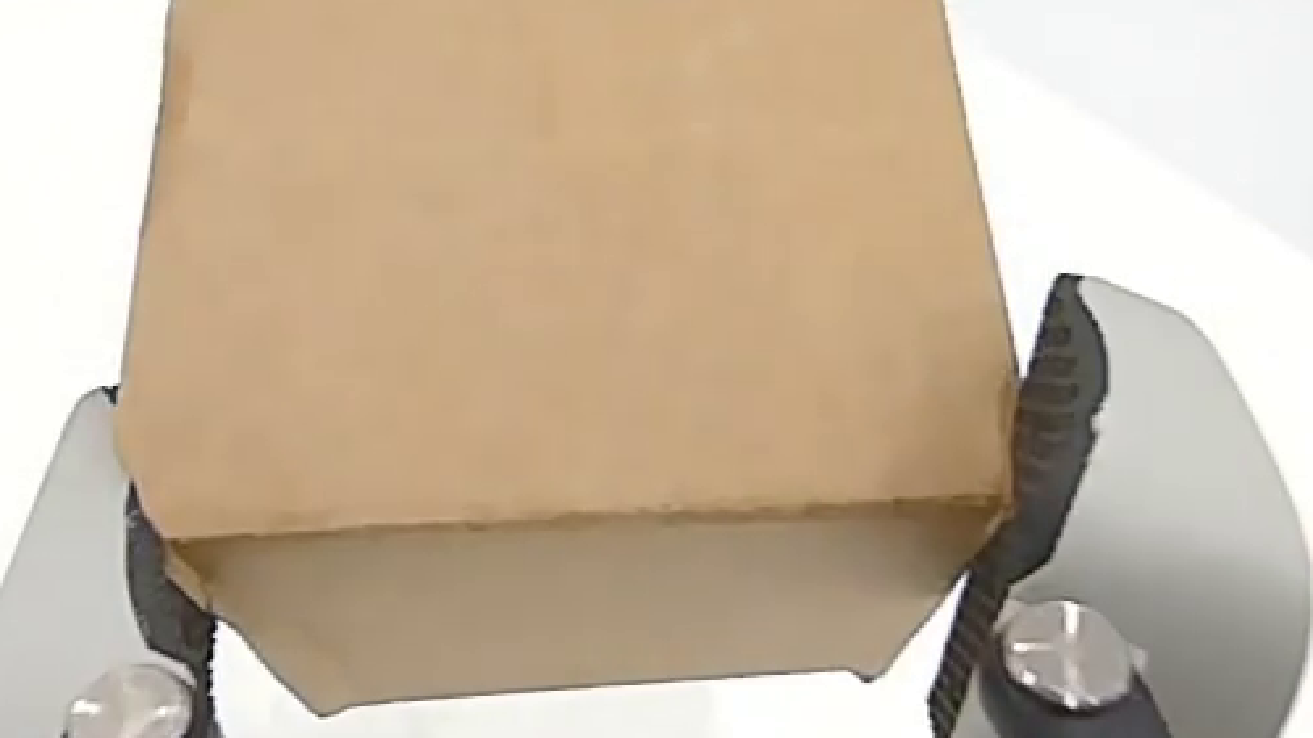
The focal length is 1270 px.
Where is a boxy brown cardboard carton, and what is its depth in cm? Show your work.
Location: (563, 321)
Opposite edges: (134, 282), (996, 266)
Apparent size = sqrt((996 - 134)**2 + (282 - 266)**2) = 862 px
Actual size ~ 8.3 cm
Distance from the camera = focal length * actual size / apparent size = 1270 * 8.3 / 862 = 12.2 cm
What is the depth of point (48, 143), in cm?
52.9
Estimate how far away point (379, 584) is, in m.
0.12
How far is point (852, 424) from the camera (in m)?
0.12
